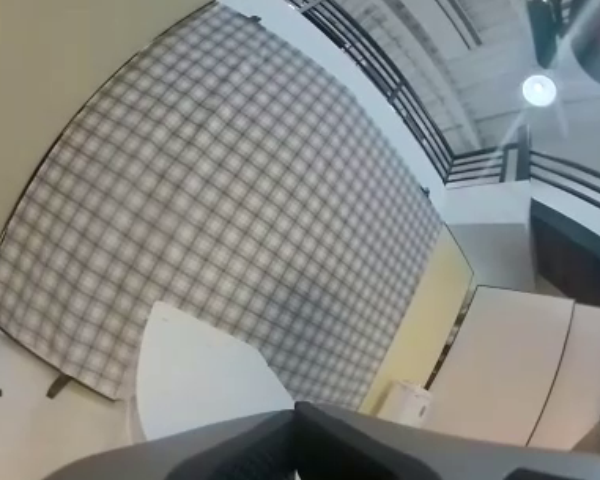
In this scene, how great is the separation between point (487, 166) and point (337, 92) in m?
2.737

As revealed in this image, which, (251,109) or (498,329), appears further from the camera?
(498,329)

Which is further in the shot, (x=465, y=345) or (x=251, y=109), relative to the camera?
(x=465, y=345)

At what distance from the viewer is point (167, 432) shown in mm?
199

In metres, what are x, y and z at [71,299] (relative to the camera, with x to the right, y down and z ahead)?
(-0.789, 0.164, 0.611)

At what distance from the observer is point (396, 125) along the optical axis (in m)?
2.755

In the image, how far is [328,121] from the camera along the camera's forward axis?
3.726 feet

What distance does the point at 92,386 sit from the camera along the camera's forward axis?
0.592 metres

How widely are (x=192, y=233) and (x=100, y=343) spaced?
0.536m

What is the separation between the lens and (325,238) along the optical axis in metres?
1.098

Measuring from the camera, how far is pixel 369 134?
4.155 ft

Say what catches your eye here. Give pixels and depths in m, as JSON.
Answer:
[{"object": "toilet", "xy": [188, 364], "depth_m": 0.407}]

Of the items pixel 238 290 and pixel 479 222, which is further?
pixel 479 222

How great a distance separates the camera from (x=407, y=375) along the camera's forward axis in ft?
4.698

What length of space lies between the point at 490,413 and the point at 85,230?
258.1cm

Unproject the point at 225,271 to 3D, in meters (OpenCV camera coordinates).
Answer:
(-0.279, 0.113, 0.869)

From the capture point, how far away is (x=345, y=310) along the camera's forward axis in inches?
45.41

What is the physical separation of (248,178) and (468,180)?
3095 millimetres
